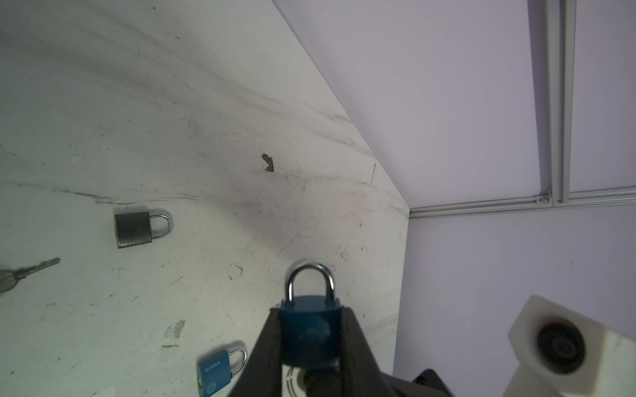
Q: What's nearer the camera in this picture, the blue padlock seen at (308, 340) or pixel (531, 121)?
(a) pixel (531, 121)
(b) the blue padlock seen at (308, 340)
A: (b)
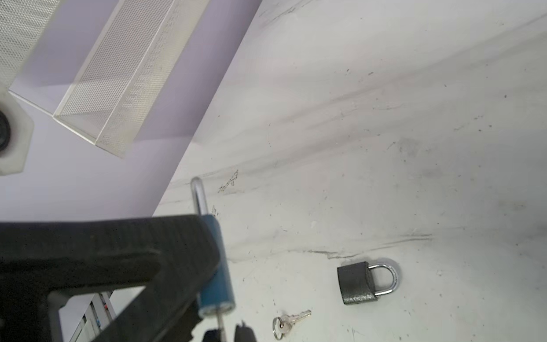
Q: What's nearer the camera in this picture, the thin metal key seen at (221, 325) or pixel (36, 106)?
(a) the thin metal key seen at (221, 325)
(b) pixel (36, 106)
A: (a)
